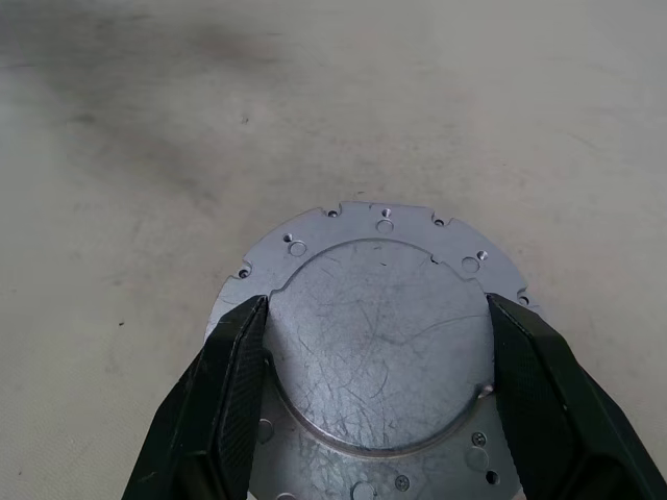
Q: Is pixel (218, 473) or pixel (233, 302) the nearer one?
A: pixel (218, 473)
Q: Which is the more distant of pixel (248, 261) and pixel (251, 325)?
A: pixel (248, 261)
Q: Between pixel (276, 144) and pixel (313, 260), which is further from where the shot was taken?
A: pixel (276, 144)
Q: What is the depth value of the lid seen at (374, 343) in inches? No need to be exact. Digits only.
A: 4
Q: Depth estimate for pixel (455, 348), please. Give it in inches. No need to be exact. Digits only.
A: 4
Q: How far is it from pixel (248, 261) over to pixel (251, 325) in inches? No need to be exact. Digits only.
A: 1
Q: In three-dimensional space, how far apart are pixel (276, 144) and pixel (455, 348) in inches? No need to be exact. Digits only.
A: 5
